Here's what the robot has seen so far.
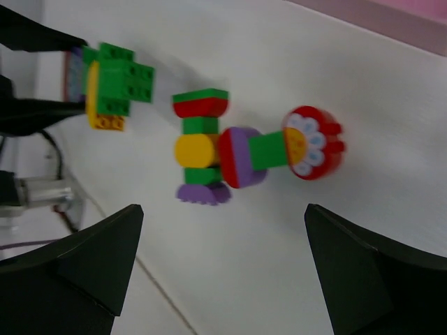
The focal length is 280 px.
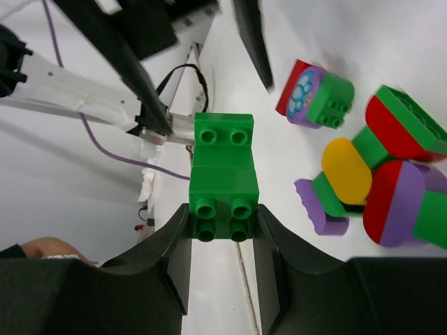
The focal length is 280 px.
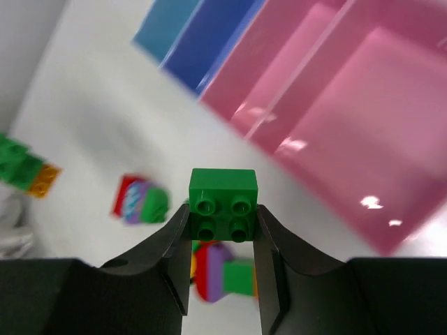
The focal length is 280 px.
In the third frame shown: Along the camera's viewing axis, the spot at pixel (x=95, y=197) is 0.48 m out.
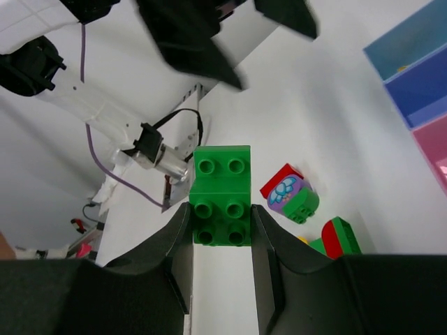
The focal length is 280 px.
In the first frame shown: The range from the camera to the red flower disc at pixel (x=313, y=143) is 0.23 m.
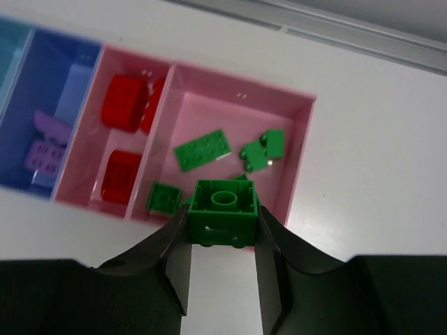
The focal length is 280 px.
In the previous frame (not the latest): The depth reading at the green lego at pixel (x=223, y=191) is 0.14 m.
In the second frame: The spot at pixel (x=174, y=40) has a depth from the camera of 0.23 m.
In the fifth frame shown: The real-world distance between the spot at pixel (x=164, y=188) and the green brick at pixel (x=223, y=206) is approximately 0.19 m.
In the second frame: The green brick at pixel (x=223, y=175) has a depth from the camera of 0.13 m.
